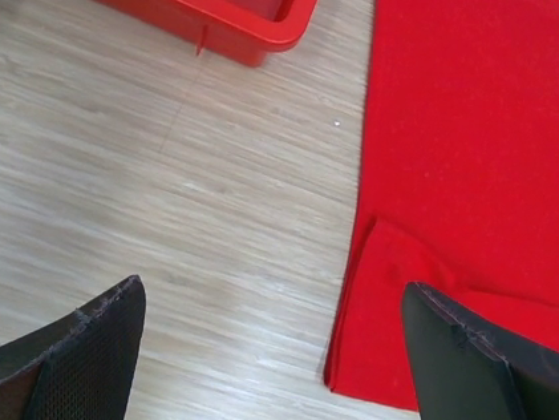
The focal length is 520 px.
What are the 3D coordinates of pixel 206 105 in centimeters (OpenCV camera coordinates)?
(-5.1, -7.3, 37.1)

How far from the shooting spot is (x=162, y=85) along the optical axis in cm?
36.6

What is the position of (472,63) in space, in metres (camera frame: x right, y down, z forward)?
(0.155, -0.118, 0.419)

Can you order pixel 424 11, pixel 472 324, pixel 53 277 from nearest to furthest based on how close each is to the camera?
pixel 472 324, pixel 53 277, pixel 424 11

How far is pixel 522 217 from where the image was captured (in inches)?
15.95

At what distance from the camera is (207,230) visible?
35.6 cm

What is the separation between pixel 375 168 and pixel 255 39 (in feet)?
0.444

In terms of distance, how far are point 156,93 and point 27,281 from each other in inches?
5.89

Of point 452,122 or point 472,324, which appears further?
point 452,122

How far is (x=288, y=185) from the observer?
0.373 metres

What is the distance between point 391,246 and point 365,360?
83 mm

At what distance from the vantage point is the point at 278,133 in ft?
1.239

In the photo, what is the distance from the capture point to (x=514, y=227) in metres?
0.402

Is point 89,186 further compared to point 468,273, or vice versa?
point 468,273

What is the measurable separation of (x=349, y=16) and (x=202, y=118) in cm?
14.3

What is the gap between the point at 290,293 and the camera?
361 millimetres

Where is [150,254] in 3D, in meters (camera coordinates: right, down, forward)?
(-0.085, 0.030, 0.346)

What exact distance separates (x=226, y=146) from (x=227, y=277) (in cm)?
9.1

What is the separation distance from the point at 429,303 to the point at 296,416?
0.254 m

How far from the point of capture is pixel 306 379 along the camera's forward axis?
353 mm

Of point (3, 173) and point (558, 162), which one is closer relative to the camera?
point (3, 173)

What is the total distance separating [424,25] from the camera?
416mm

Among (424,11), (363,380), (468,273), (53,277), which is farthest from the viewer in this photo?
(424,11)
